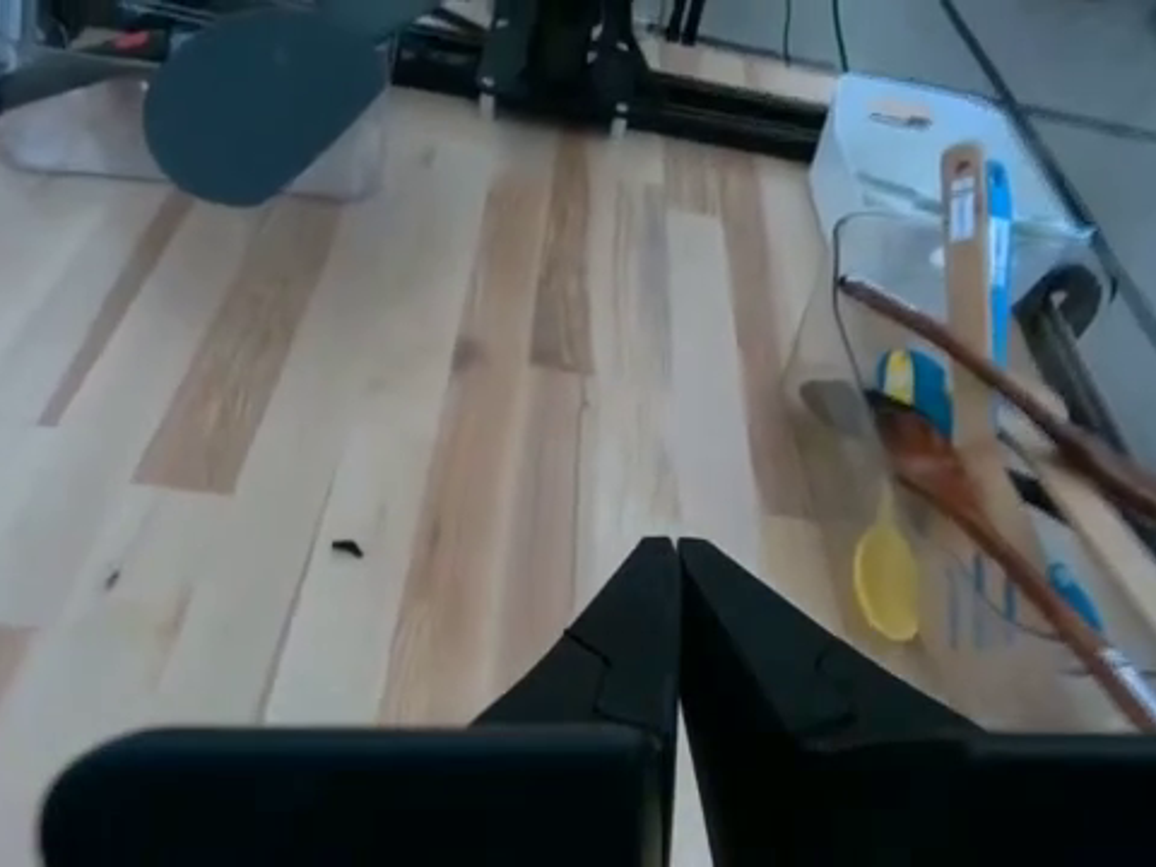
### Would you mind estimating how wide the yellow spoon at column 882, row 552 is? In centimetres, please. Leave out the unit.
3.3

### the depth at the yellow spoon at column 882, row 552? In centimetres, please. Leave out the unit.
39.8

